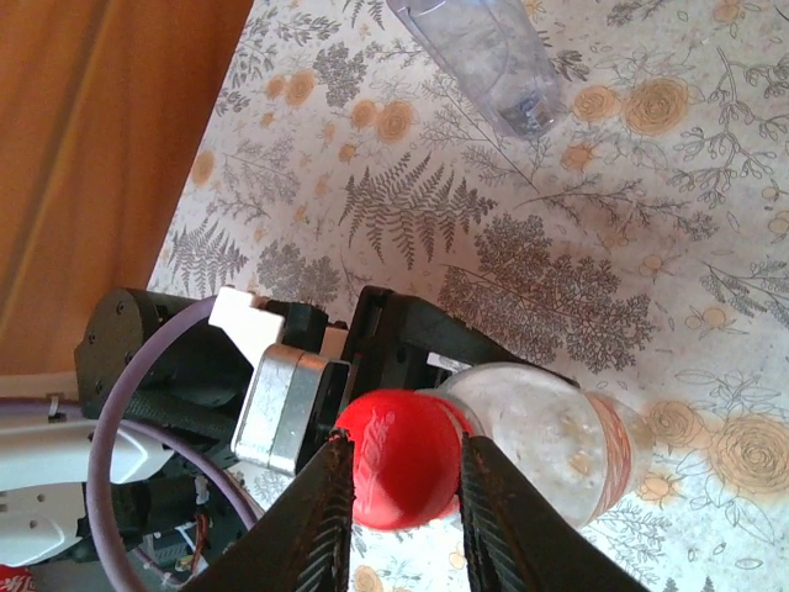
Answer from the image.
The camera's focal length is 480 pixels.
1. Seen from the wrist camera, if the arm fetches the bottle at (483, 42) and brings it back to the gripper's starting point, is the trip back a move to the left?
Yes.
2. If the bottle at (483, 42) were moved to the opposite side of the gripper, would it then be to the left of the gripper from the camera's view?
Yes.
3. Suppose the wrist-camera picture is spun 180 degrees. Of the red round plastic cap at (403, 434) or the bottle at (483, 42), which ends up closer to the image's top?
The red round plastic cap.
